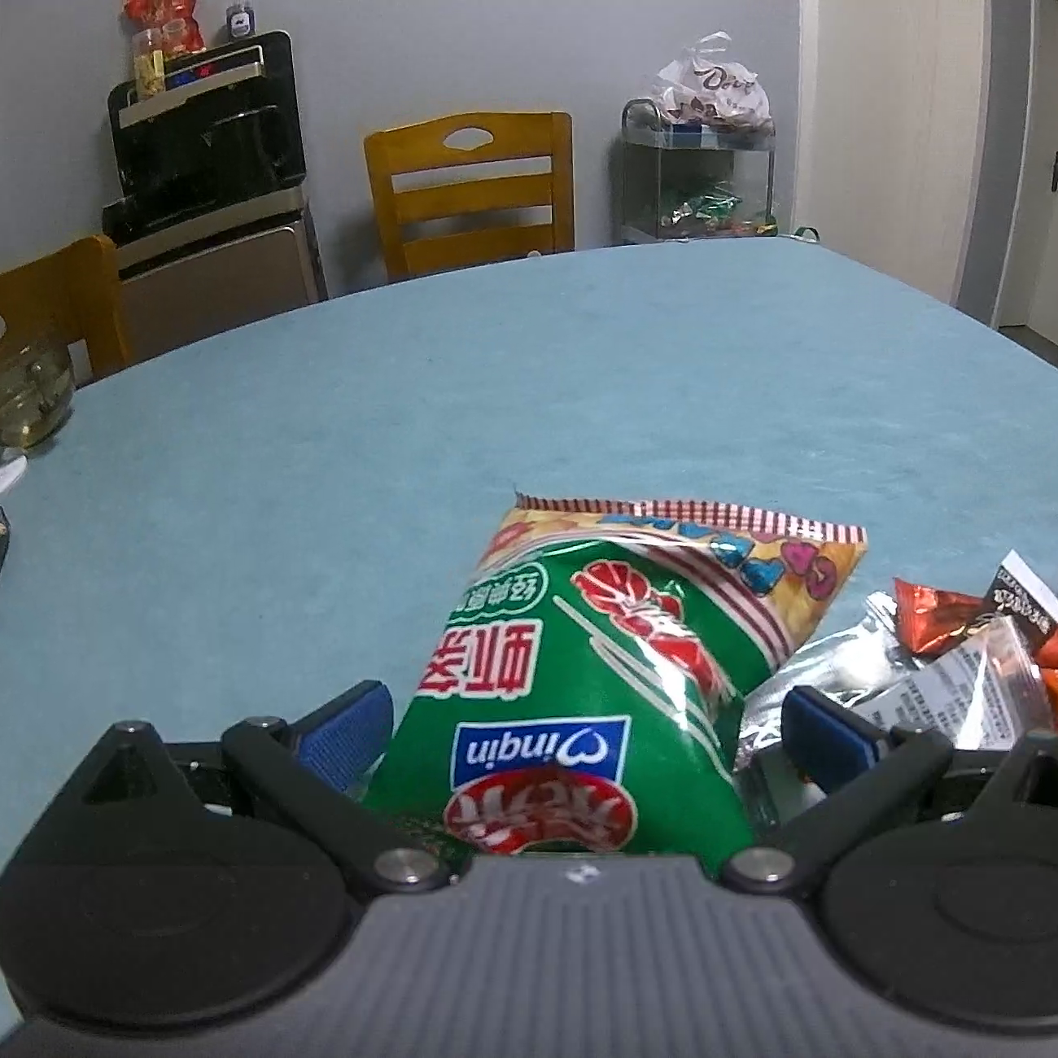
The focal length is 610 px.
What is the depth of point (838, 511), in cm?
25.0
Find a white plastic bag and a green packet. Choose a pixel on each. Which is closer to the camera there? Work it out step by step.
White plastic bag: pixel (698, 86), depth ≈ 100.6 cm
Green packet: pixel (576, 706), depth ≈ 11.0 cm
Compare the depths: 11.0 < 100.6
Closer: green packet
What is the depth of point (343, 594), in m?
0.22
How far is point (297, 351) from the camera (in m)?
0.41
